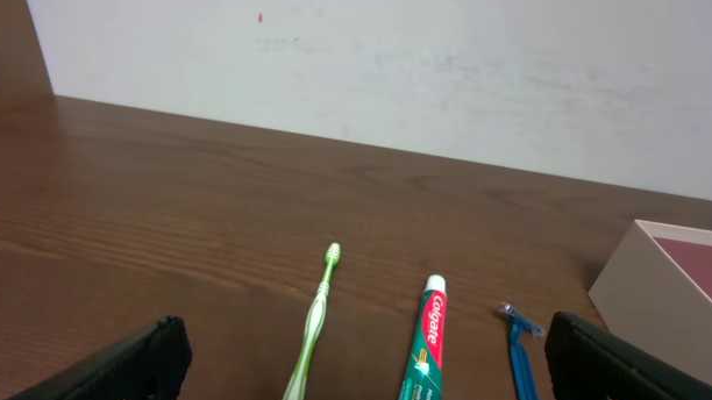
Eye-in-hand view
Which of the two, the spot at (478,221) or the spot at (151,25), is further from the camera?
The spot at (151,25).
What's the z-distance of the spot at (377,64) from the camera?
55.0 cm.
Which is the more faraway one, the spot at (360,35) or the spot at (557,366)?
The spot at (360,35).
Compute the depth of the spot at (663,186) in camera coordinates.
60.4 cm.
